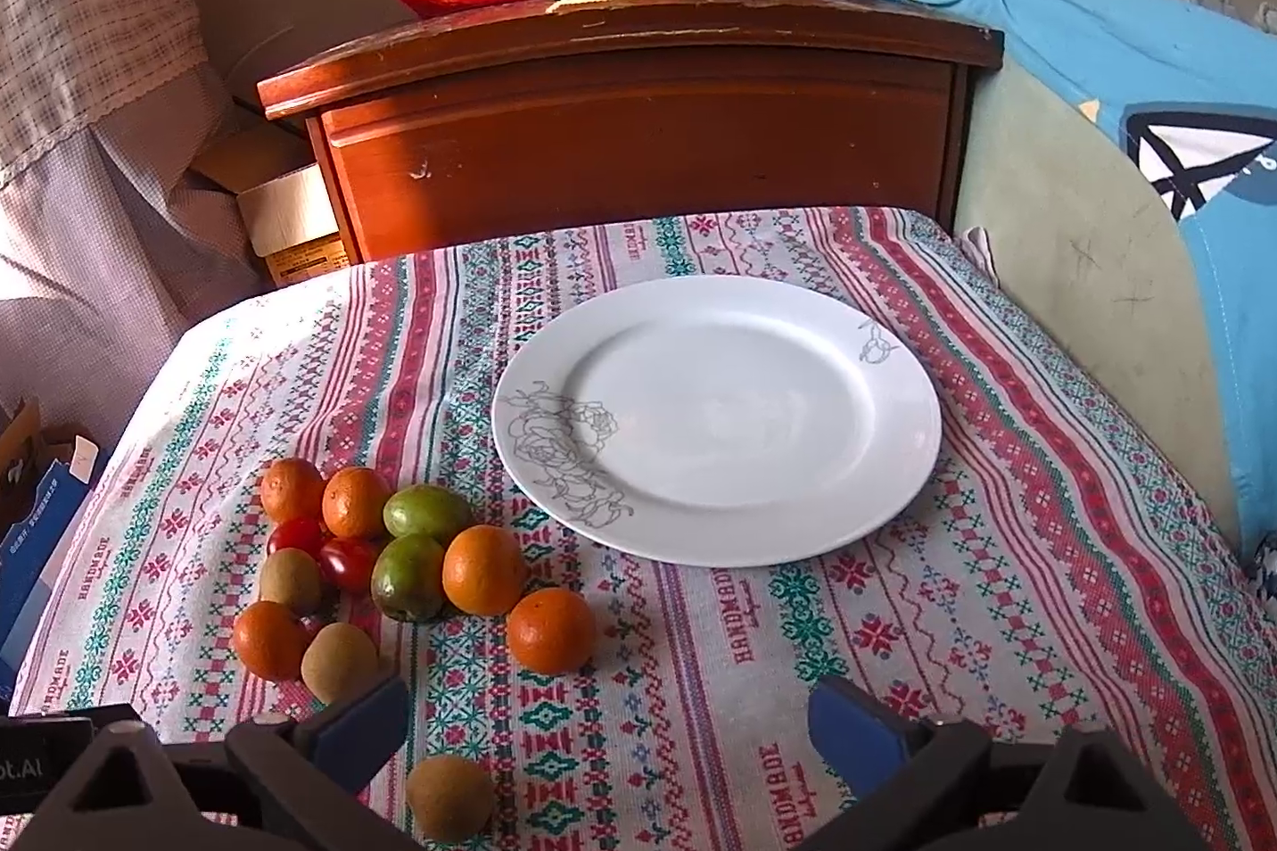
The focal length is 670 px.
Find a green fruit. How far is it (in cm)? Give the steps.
Location: (407, 565)
Opposite edges: (407, 535), (407, 620)
Span in pixels = 620 - 535 = 85 px
Real span ≈ 3.1 cm
Depth = focal length * real span / span in pixels = 670 * 3.1 / 85 = 24.4 cm
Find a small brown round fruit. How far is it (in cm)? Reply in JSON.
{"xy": [448, 791], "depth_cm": 17.8}
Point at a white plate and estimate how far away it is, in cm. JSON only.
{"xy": [715, 421], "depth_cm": 29.6}
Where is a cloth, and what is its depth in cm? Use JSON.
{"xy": [1057, 582], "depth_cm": 22.0}
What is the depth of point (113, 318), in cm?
47.2
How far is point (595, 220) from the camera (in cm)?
42.8
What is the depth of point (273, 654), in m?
0.216
